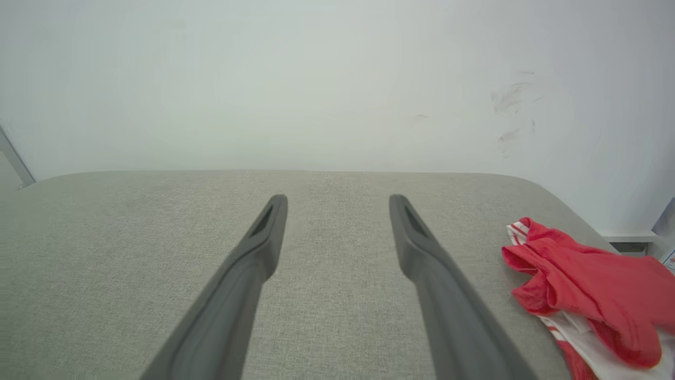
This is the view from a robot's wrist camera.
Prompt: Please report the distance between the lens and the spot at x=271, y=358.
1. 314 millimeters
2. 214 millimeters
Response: 2.

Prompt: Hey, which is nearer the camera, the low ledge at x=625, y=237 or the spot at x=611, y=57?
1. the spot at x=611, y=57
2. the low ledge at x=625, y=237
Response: 1.

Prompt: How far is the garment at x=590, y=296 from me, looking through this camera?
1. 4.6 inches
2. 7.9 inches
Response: 2.

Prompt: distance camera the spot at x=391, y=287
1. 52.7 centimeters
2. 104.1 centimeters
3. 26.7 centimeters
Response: 3.

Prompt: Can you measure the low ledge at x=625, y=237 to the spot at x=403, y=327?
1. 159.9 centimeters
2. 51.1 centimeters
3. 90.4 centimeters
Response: 3.

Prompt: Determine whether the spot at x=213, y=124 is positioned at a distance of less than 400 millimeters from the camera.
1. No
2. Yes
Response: 1.

